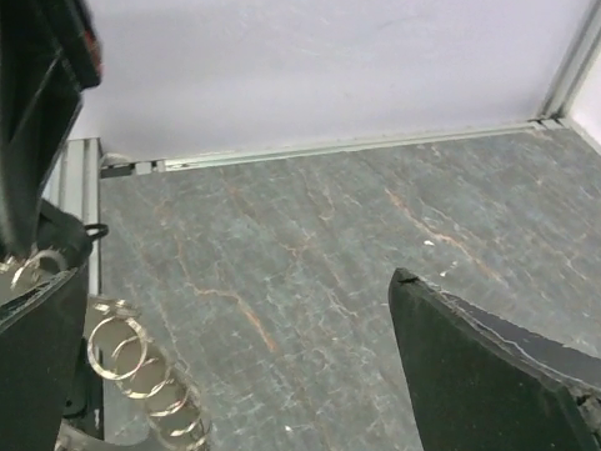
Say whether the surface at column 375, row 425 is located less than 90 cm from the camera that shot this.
Yep.
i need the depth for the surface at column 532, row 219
Approximately 70.4 cm.
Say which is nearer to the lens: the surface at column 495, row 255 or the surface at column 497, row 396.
The surface at column 497, row 396.
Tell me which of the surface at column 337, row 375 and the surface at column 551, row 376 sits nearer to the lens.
the surface at column 551, row 376
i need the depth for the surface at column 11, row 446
Close to 9.8 cm.
